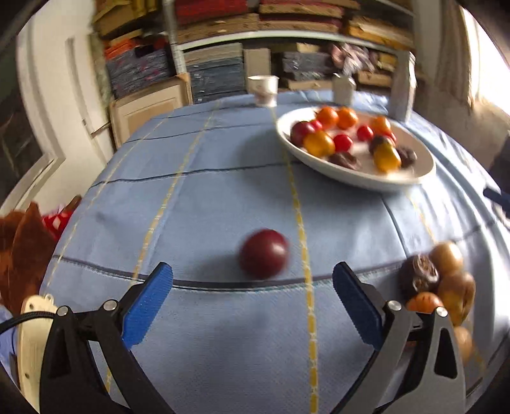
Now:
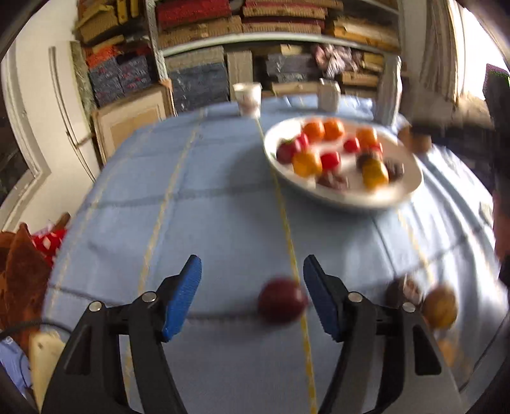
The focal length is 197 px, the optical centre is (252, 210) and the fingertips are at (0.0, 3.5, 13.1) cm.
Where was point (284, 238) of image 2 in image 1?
[293, 211]
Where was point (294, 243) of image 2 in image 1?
[303, 216]
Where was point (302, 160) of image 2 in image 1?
[315, 142]
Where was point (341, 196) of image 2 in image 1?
[352, 174]
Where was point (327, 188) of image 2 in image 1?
[338, 166]
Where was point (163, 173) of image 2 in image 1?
[176, 152]
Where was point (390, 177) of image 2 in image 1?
[402, 161]
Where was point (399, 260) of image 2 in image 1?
[411, 242]
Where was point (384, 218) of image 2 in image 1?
[396, 201]
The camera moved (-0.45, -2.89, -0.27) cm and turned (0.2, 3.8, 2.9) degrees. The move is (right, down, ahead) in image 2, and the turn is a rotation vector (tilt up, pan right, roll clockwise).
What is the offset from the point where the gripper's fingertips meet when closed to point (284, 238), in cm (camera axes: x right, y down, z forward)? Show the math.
In image 1: (293, 211)
Lens distortion: small
With the camera's turn undone = (293, 211) rotated by (-0.2, -3.8, -2.9) degrees = (280, 210)
Disparity in y = 210 - 238 = -28 px
Pixels from centre = 210 - 210 = 0 px
Depth = (focal length · move down - pixels from centre · move ahead) / disparity = (197 · (-2.89) - 0 · (-0.27)) / (-28) = (-569.33 - 0) / (-28) = -569.33 / (-28) = 20.3 cm
Right of the camera = (x - centre x) · depth / focal length = (284 - 252) · 20.3 / 197 = 3.3 cm
Down from the camera = (y - centre y) · depth / focal length = (238 - 210) · 20.3 / 197 = 2.9 cm
Offset = (right, down, depth) - fingertips = (3.3, 2.9, 20.3) - (0.0, 3.5, 13.1) = (3.3, -0.6, 7.2) cm
Is that point where the fingertips would close? no
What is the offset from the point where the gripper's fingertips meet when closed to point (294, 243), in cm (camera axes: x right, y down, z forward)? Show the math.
In image 1: (303, 216)
Lens distortion: small
With the camera's turn undone = (303, 216) rotated by (-0.2, -3.8, -2.9) degrees = (290, 214)
Disparity in y = 214 - 243 = -29 px
Pixels from centre = 214 - 210 = 4 px
Depth = (focal length · move down - pixels from centre · move ahead) / disparity = (197 · (-2.89) - 4 · (-0.27)) / (-29) = (-569.33 - (-1.08)) / (-29) = -568.25 / (-29) = 19.6 cm
Right of the camera ≈ 4.3 cm
Down from the camera ≈ 3.4 cm
Offset = (right, down, depth) - fingertips = (4.3, 3.4, 19.6) - (0.0, 3.5, 13.1) = (4.3, -0.1, 6.5) cm
Is that point where the fingertips would close? no
